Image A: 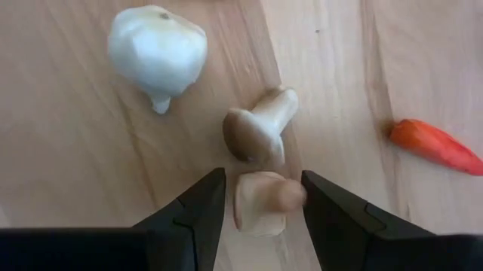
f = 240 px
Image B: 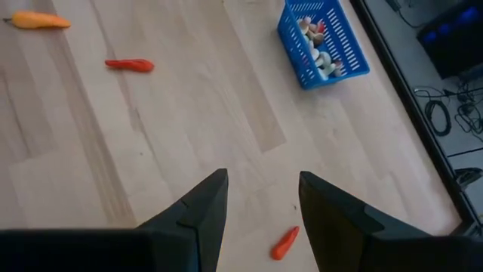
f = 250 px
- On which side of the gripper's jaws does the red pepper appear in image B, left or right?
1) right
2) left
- 2) left
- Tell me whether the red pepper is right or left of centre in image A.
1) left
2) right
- 2) right
